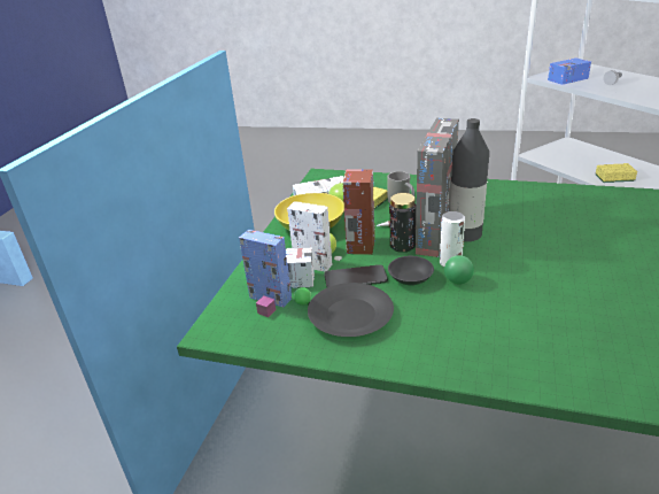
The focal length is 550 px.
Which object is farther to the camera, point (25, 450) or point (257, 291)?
point (25, 450)

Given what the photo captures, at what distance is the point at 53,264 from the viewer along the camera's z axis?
115.7cm

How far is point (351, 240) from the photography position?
55.24 inches

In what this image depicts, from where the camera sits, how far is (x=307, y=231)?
132.2cm

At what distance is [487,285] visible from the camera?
50.19 inches

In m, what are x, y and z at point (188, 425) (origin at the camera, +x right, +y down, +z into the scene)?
(-0.454, 0.576, 1.781)

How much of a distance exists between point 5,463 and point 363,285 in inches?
57.59

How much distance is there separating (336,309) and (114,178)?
0.616 metres

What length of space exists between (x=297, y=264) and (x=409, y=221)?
0.302 meters

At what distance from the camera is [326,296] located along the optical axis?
125.7cm

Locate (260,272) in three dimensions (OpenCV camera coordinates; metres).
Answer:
(-0.155, 0.058, 1.233)

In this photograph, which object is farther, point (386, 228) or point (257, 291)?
point (386, 228)

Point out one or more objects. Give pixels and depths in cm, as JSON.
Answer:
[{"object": "can", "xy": [451, 236], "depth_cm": 128.8}, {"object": "box", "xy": [358, 211], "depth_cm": 135.6}, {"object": "bowl", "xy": [410, 270], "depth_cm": 133.9}]

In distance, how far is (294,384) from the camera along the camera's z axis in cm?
208.6

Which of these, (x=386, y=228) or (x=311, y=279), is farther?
(x=386, y=228)

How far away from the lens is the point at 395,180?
1.597 m

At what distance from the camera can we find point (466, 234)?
1.428m

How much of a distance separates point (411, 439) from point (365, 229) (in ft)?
2.773
